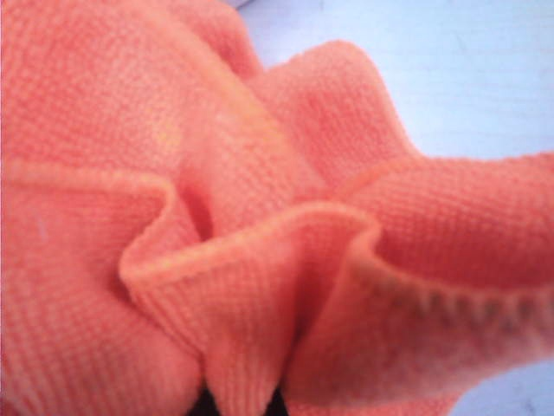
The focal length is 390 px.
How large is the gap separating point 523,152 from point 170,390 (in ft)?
0.432

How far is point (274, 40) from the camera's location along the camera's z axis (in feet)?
0.392

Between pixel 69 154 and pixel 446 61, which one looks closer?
pixel 69 154

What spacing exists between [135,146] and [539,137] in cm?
13.2

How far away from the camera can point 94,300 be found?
70 millimetres

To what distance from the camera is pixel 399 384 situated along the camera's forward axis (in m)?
0.069

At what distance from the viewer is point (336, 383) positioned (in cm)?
7.4

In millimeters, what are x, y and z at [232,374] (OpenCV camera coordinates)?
(-10, 33, 77)

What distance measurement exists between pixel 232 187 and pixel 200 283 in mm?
20

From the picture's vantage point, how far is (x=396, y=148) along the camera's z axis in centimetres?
10.1

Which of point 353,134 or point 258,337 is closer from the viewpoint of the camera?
point 258,337

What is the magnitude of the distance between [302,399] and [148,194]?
0.174 feet

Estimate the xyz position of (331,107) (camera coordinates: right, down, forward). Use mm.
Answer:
(12, -25, 96)

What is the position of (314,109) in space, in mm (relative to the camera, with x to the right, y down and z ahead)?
(7, -24, 97)

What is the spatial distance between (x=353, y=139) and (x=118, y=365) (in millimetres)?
71

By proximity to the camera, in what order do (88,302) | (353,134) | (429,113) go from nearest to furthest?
(88,302) < (353,134) < (429,113)

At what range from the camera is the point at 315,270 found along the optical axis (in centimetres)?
8.1

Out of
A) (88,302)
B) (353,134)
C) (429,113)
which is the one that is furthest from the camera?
(429,113)

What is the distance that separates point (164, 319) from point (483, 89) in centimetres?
12.5

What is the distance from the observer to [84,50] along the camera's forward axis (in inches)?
3.13

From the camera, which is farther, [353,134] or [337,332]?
[353,134]

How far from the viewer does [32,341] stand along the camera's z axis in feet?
0.199

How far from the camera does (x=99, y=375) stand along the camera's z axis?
66 millimetres
